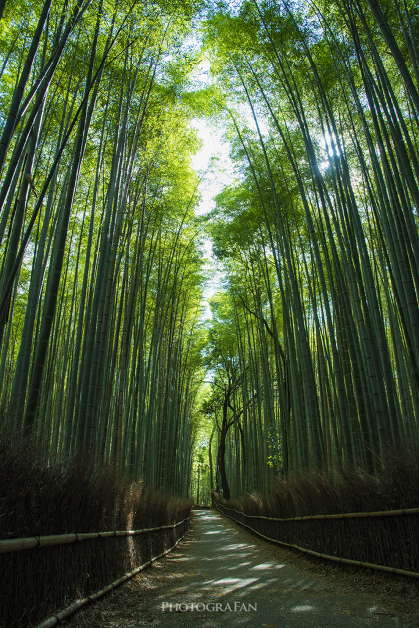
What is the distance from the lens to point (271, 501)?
18.1 ft

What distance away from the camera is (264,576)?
3105 millimetres

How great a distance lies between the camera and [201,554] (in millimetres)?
5086

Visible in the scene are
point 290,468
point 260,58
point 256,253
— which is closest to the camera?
point 260,58

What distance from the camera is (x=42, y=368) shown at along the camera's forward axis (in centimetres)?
273

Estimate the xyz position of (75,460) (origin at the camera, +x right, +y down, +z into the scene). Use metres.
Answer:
(-0.77, 0.84, 2.34)

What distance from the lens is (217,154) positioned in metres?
8.01

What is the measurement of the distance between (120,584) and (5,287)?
2091mm

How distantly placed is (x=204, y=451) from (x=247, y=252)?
2674 cm

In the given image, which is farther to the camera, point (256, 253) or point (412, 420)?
point (256, 253)

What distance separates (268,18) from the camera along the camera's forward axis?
15.8 ft

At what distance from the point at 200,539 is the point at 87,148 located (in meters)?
6.86

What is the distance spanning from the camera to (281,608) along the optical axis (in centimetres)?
217

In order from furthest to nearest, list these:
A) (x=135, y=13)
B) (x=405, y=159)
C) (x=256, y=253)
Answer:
(x=256, y=253) > (x=135, y=13) > (x=405, y=159)

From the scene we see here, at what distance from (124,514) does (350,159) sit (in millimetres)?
5744

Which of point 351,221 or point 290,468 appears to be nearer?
point 351,221

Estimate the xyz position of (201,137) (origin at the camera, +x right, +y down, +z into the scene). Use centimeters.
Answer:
(-14, -302, 702)

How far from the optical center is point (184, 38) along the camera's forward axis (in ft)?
15.3

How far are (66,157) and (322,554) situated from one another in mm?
5489

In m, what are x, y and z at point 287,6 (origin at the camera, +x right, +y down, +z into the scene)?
(0.89, -3.50, 4.66)

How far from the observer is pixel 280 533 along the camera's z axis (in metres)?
5.10

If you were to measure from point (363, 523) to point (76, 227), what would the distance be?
6.44 m

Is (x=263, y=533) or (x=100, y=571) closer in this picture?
(x=100, y=571)
